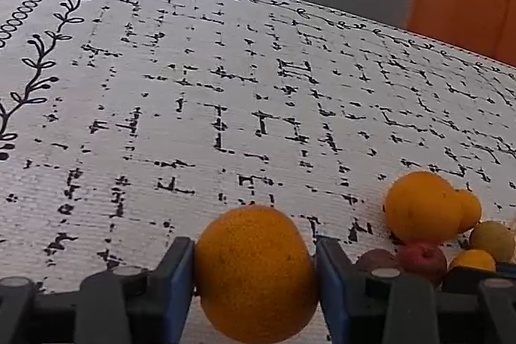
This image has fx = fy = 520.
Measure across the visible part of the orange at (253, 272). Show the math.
True size ≈ 3.8 cm
Edges: (237, 208), (272, 343)
Size in pixels = sqrt((272 - 237)^2 + (343 - 208)^2) = 139 px
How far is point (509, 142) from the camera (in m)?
0.37
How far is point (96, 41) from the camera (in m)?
0.32
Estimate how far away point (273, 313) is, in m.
0.13
